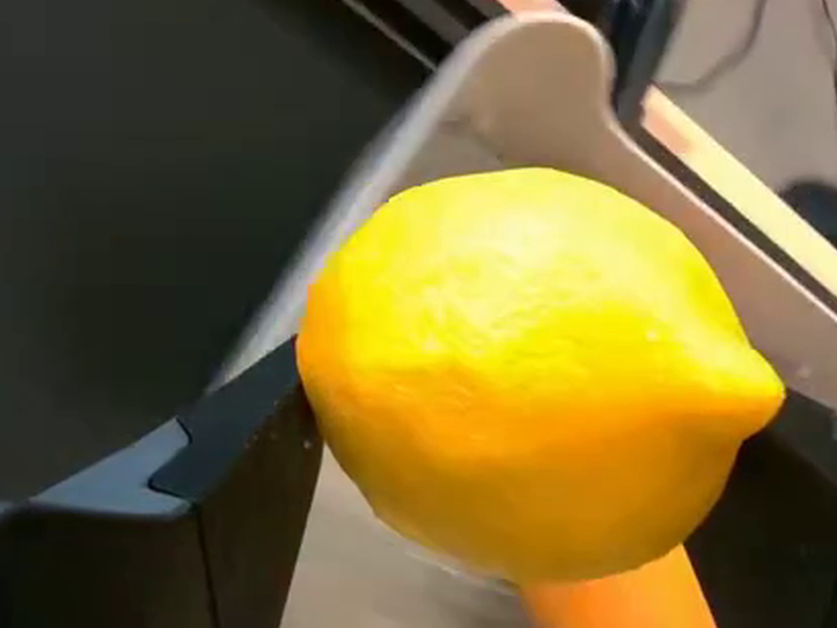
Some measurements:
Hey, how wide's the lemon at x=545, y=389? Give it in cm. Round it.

6 centimetres.

